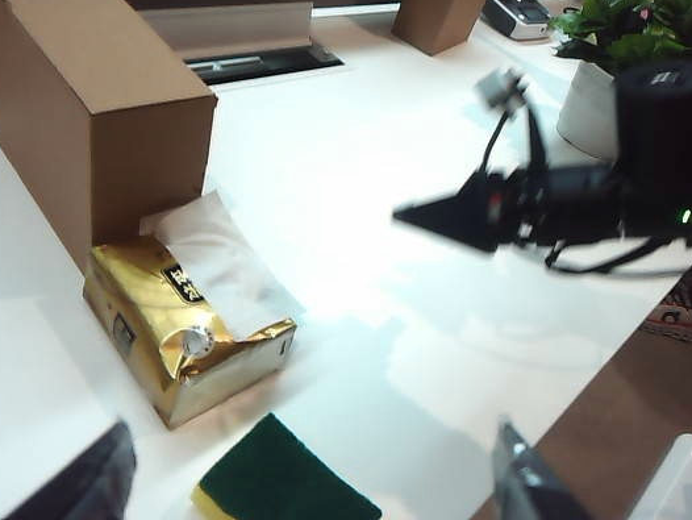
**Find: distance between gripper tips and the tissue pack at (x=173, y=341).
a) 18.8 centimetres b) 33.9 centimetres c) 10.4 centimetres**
b

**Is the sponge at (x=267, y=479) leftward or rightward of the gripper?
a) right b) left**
b

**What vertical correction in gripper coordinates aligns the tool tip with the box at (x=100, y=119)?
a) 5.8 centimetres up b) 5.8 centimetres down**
b

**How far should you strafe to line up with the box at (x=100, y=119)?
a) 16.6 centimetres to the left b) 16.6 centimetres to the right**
a

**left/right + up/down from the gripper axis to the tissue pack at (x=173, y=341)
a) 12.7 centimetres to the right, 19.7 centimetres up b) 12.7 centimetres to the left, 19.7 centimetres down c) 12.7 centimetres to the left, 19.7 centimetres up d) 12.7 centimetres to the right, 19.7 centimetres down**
b

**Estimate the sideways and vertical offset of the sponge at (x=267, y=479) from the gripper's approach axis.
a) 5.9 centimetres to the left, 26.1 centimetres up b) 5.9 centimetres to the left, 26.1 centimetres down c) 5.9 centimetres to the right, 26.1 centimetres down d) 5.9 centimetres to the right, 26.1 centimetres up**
b

